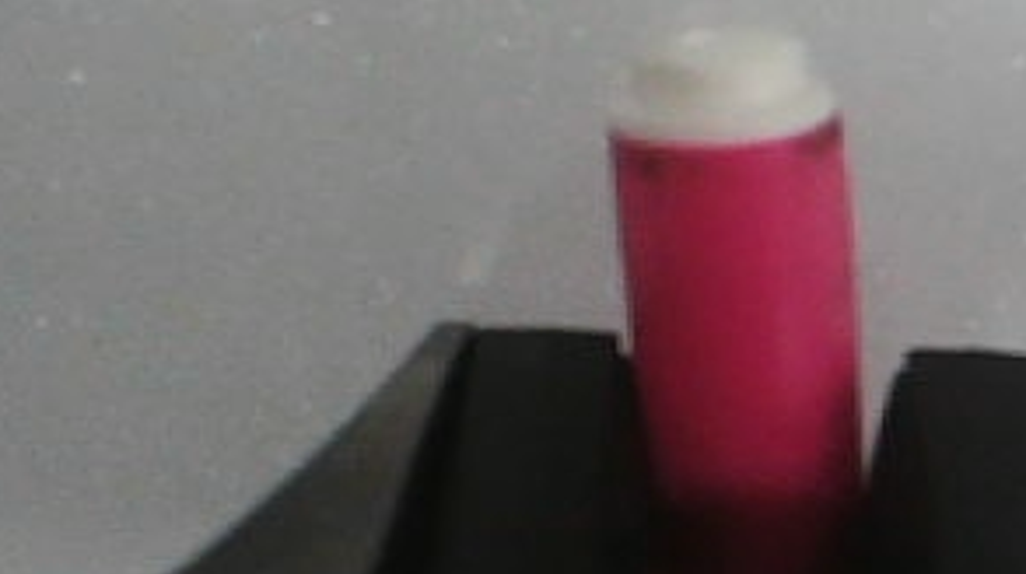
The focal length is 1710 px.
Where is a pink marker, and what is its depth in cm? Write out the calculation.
Location: (726, 120)
Endpoints: (661, 522), (853, 514)
Apparent span = √((853 - 661)² + (522 - 514)²) = 192 px
Physical span ≈ 1.2 cm
Depth = focal length × physical span / apparent span = 1710 × 1.2 / 192 = 10.7 cm
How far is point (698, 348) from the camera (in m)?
0.103
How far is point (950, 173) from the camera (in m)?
0.152
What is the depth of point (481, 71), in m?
0.148
